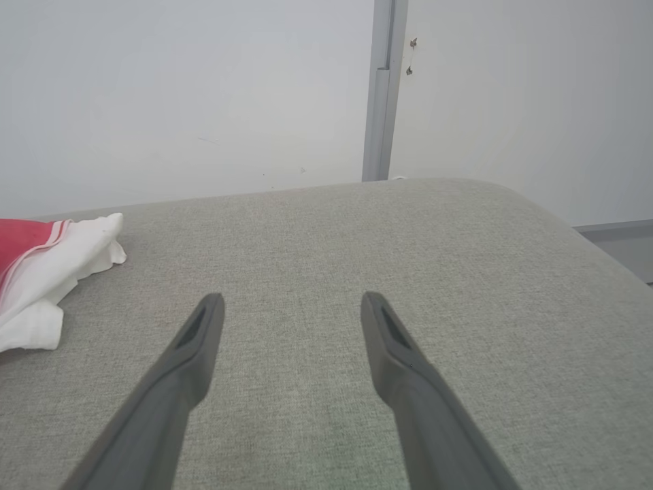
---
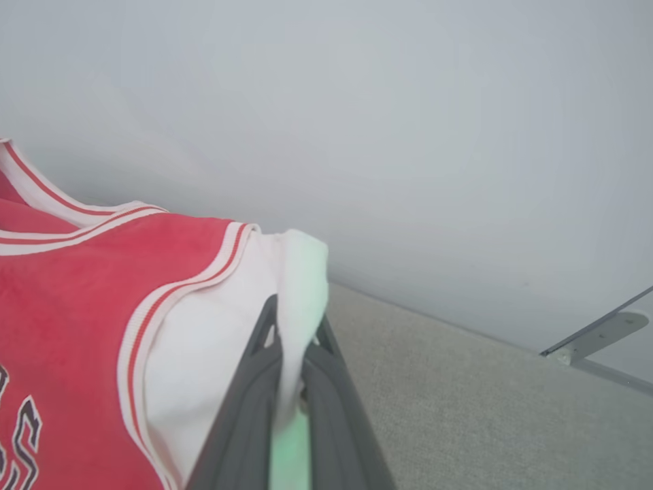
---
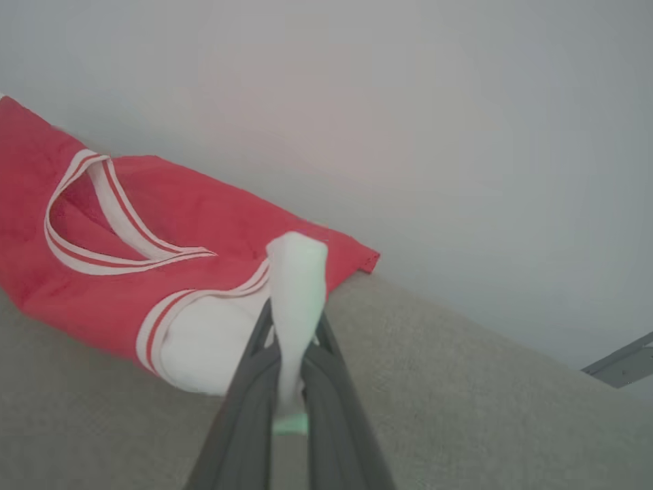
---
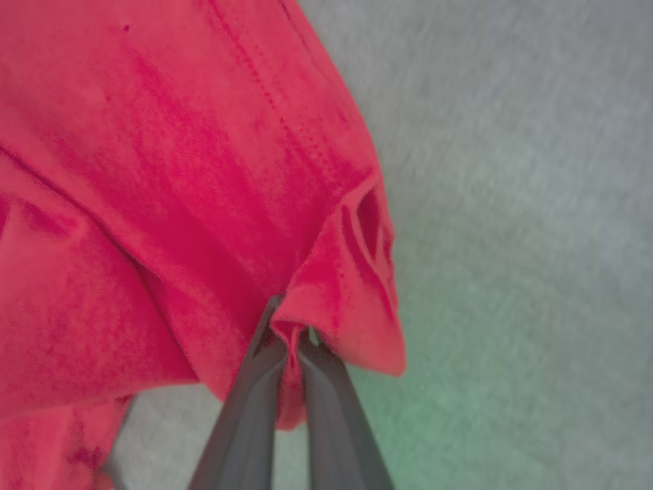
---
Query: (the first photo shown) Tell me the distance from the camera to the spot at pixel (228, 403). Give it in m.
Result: 0.170
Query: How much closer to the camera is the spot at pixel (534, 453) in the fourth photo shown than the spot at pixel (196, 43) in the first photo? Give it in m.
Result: 0.294
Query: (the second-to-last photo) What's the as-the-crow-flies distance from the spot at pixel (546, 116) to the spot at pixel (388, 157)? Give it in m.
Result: 0.145
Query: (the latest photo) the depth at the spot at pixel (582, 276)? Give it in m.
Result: 0.125
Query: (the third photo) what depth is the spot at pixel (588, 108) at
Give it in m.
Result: 0.304
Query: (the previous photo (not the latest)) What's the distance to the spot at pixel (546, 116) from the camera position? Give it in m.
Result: 0.317
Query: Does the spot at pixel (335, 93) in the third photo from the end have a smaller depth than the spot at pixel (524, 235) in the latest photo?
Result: No.
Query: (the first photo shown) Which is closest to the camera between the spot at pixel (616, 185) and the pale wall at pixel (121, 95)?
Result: pale wall at pixel (121, 95)
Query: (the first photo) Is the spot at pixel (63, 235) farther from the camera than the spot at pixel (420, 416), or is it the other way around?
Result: spot at pixel (63, 235)
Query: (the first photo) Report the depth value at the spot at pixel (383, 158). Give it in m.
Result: 0.594
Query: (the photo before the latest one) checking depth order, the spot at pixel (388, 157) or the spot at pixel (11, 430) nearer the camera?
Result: spot at pixel (11, 430)
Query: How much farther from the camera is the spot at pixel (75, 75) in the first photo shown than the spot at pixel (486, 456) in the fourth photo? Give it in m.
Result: 0.269
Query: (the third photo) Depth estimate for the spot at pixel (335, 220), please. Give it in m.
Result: 0.472
